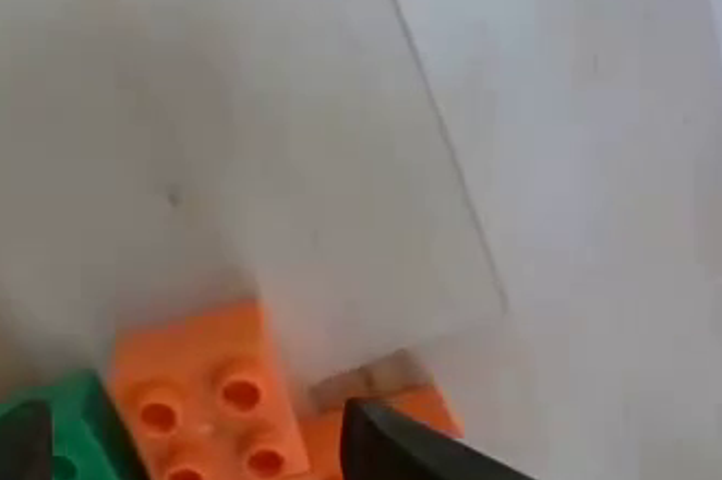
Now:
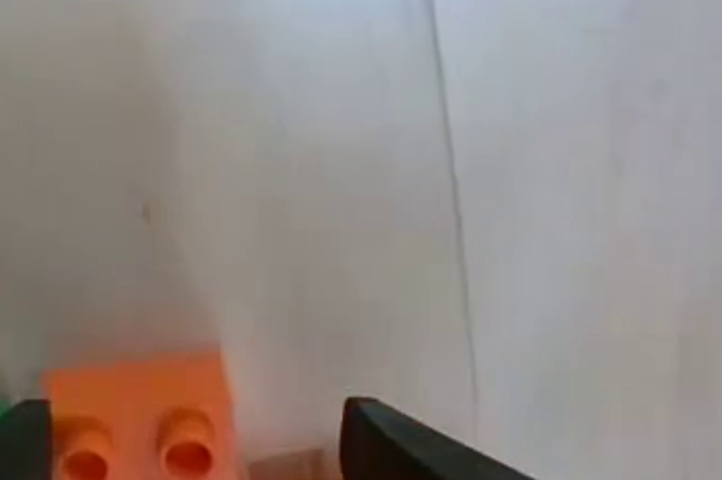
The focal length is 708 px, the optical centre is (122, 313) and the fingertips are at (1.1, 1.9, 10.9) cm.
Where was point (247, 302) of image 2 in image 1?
[275, 254]
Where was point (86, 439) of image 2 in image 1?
[152, 394]
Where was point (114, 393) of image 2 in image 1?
[169, 354]
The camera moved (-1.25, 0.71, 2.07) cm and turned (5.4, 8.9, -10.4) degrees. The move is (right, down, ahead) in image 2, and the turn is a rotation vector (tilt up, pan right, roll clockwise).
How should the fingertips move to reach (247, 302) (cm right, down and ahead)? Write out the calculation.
In image 1: (275, 254)
Lens distortion: small
With the camera's turn undone = (275, 254) rotated by (-5.4, -8.9, 10.4) degrees = (165, 339)
Parallax in x = 165 - 247 = -82 px
Pixels from centre = 165 - 122 = 43 px
Depth = (focal length · move right - pixels from centre · move ahead) / parallax = (708 · (-1.25) - 43 · 2.07) / (-82) = (-885 - 89.01) / (-82) = -974.01 / (-82) = 11.9 cm
Right of the camera = (x - centre x) · depth / focal length = (247 - 122) · 11.9 / 708 = 2.1 cm
Down from the camera = (y - centre y) · depth / focal length = (302 - 313) · 11.9 / 708 = -0.2 cm
Offset = (right, down, depth) - fingertips = (2.1, -0.2, 11.9) - (1.1, 1.9, 10.9) = (1.0, -2.1, 1.0) cm
Between the fingers? no
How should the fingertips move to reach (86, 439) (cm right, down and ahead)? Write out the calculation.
In image 1: (152, 394)
Lens distortion: small
With the camera's turn undone = (152, 394) rotated by (-5.4, -8.9, 10.4) degrees = (20, 457)
Parallax in x = 20 - 86 = -66 px
Pixels from centre = 20 - 122 = -102 px
Depth = (focal length · move right - pixels from centre · move ahead) / parallax = (708 · (-1.25) - (-102) · 2.07) / (-66) = (-885 - (-211.14)) / (-66) = -673.86 / (-66) = 10.2 cm
Right of the camera = (x - centre x) · depth / focal length = (86 - 122) · 10.2 / 708 = -0.5 cm
Down from the camera = (y - centre y) · depth / focal length = (439 - 313) · 10.2 / 708 = 1.8 cm
Offset = (right, down, depth) - fingertips = (-0.5, 1.8, 10.2) - (1.1, 1.9, 10.9) = (-1.6, -0.1, -0.7) cm
Between the fingers? yes
